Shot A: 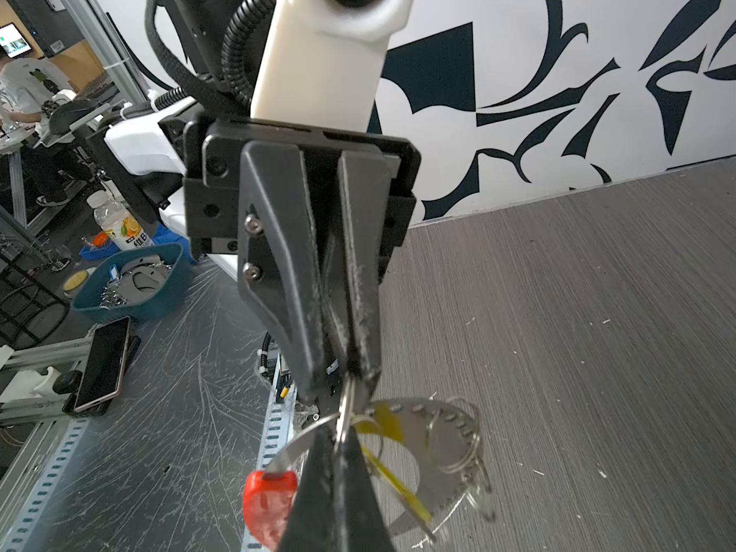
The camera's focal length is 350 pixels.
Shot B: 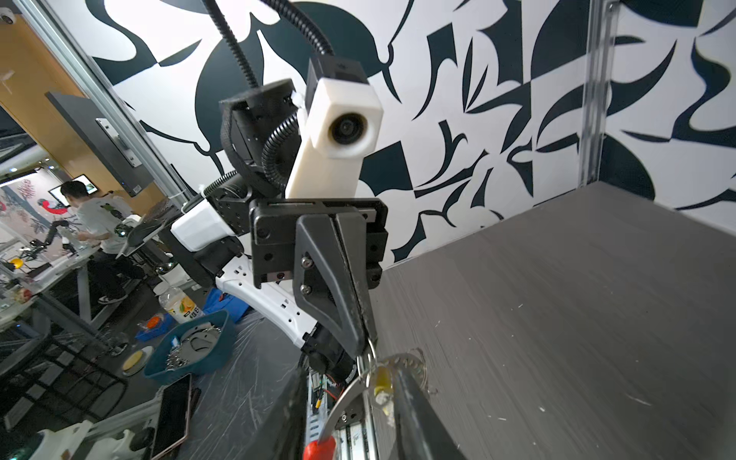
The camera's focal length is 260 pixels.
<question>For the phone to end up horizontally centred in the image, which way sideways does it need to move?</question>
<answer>Right</answer>
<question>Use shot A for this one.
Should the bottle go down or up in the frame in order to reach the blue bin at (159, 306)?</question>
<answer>Down</answer>
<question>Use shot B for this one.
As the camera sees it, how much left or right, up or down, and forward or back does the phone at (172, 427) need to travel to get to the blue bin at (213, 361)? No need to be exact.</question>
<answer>0.04 m to the right, 0.09 m up, 0.10 m forward</answer>
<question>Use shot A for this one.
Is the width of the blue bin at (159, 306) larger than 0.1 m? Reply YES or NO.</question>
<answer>YES</answer>
